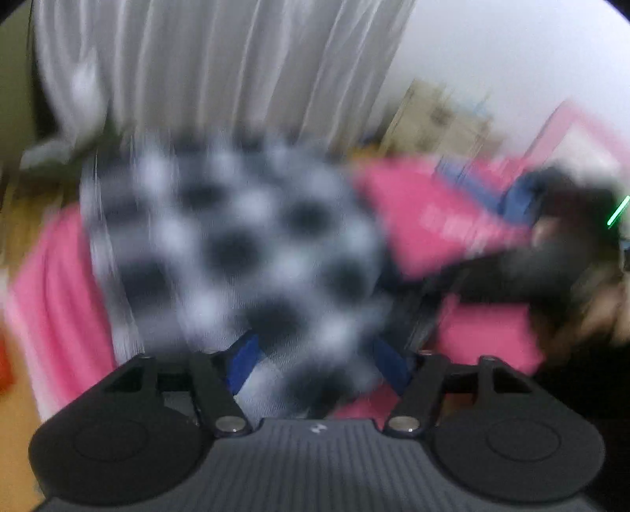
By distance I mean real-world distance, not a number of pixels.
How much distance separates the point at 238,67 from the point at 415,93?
39.32 inches

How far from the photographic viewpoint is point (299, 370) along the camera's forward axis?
148mm

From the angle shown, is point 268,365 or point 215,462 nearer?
point 215,462

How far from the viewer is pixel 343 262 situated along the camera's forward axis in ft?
0.630

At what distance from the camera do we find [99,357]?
13.0 cm

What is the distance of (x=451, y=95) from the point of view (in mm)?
1363

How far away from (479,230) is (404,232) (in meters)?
0.175

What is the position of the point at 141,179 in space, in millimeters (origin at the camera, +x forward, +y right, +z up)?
(188, -136, 69)

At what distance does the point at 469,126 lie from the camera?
118.8 centimetres

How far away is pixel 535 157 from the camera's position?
1222 mm

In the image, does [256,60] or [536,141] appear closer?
[256,60]

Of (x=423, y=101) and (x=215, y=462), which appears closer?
(x=215, y=462)

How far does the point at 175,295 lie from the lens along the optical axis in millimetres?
149

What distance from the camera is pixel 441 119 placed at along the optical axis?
4.236 ft

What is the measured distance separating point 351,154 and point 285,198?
1457mm

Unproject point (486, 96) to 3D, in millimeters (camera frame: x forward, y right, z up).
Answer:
(1292, 1011, 1028)

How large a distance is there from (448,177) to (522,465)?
0.590m

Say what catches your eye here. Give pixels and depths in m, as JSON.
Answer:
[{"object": "cream nightstand", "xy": [445, 117], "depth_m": 1.270}, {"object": "plaid garment", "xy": [236, 244], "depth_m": 0.183}]
